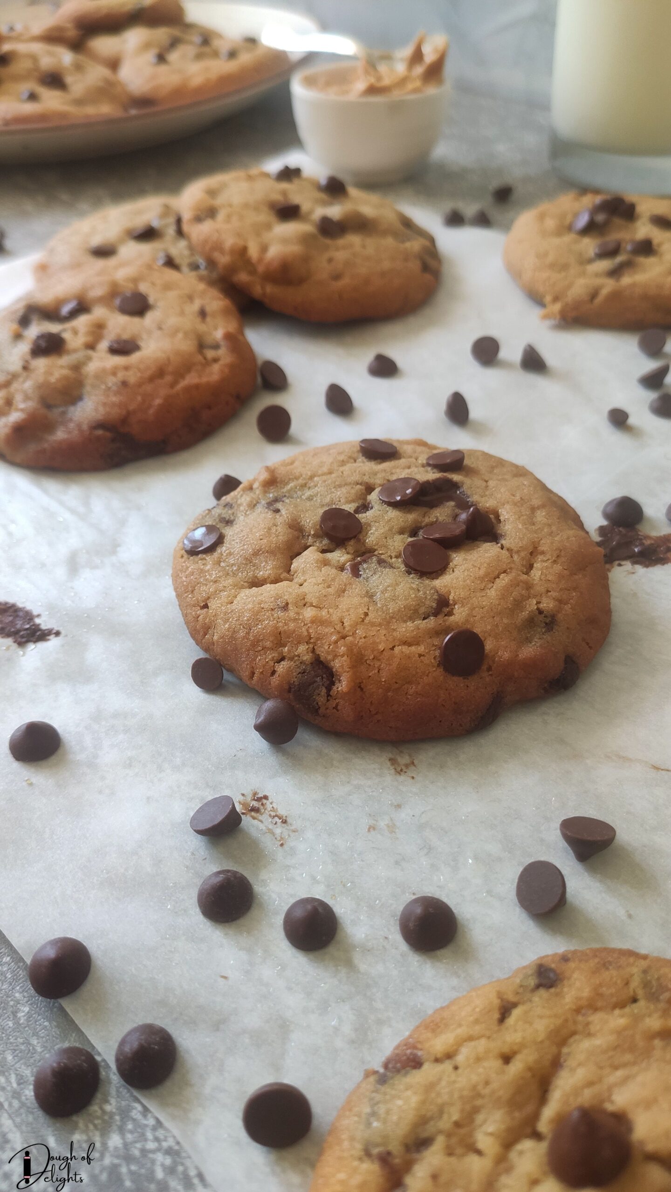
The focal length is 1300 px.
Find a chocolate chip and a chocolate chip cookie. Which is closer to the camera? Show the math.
Chocolate chip: at (66, 1081), depth ≈ 19.5 cm
Chocolate chip cookie: at (395, 589), depth ≈ 25.2 cm
Comparison: 19.5 < 25.2
Closer: chocolate chip
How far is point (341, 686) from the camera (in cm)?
24.2
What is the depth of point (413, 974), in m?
0.21
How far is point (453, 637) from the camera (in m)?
0.24
